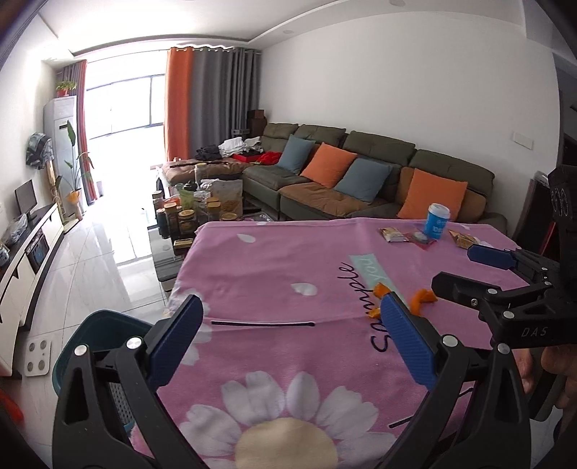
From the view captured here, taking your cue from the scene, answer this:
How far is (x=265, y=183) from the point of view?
83.35 inches

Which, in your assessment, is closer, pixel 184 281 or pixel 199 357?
pixel 199 357

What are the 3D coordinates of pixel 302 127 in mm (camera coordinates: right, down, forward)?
(136, -1305, 2519)

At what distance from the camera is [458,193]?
1.164m

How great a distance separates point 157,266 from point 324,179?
5.223 ft

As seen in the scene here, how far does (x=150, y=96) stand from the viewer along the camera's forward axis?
3.177 m

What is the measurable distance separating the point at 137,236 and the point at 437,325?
2.326 m

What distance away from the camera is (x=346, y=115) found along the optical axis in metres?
2.187

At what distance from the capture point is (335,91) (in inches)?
86.81

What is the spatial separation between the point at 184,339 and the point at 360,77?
8.637 ft

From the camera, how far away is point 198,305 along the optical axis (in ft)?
0.330

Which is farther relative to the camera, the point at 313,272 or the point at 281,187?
the point at 281,187

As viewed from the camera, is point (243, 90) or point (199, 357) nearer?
point (199, 357)

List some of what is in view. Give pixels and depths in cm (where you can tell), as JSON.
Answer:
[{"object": "peels", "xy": [422, 297], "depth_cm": 28.7}, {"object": "dark teal bin", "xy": [97, 335]}]

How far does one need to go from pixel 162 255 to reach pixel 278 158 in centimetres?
200.8

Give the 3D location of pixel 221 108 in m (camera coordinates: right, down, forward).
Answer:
(-1.185, -2.114, 3.195)

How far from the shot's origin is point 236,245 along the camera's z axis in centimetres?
39.3

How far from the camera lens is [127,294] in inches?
45.98
